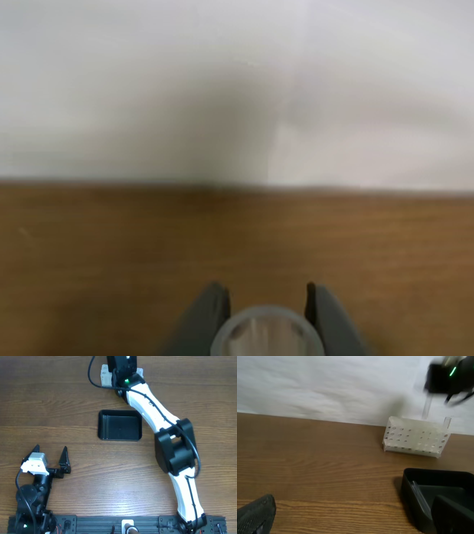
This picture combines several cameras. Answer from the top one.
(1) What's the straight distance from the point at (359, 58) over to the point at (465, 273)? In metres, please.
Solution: about 0.159 metres
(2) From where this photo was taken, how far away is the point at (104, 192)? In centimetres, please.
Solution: about 31.8 centimetres
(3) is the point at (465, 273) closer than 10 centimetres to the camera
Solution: no
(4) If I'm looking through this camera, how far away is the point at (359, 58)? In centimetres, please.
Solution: about 23.1 centimetres
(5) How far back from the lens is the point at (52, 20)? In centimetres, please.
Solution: about 22.0 centimetres
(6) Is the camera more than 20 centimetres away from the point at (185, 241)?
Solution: yes
